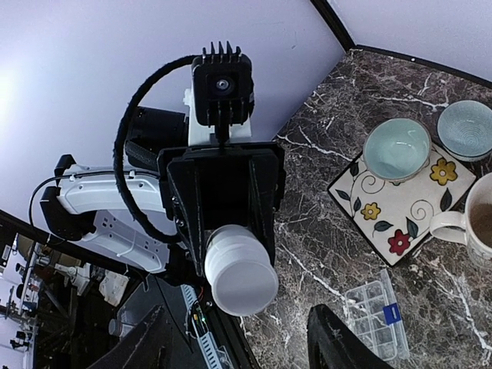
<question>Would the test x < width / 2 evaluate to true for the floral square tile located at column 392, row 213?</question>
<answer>no</answer>
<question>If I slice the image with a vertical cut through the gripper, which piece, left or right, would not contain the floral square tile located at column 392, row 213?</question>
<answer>left</answer>
